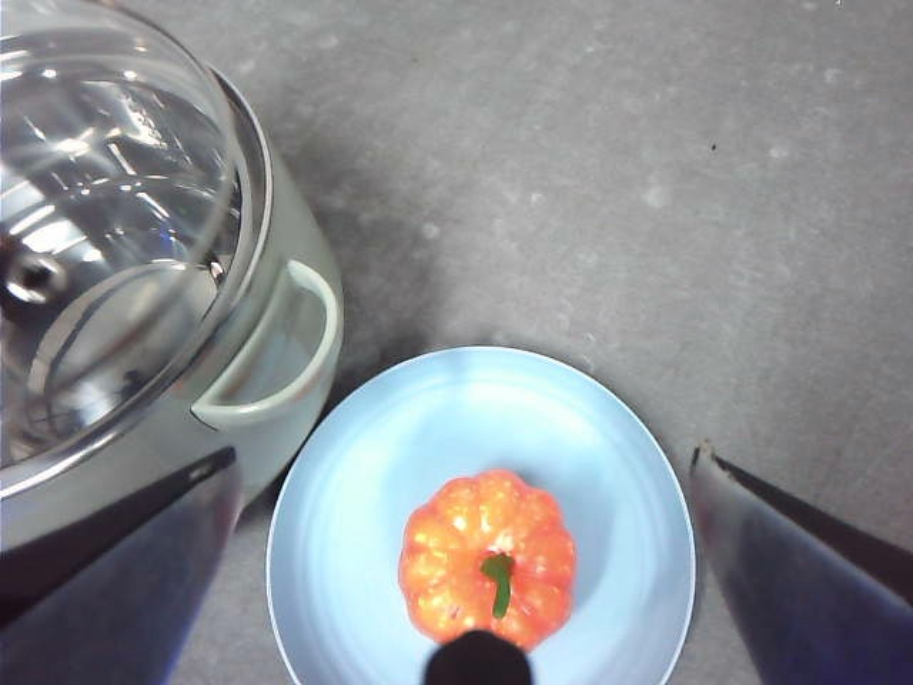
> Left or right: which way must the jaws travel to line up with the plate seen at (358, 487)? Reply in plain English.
Left, no doubt.
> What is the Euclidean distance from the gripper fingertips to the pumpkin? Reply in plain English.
It measures 149 millimeters.
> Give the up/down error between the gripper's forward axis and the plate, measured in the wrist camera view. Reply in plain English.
Jog 124 millimeters down.
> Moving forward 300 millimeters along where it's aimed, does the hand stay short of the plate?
no
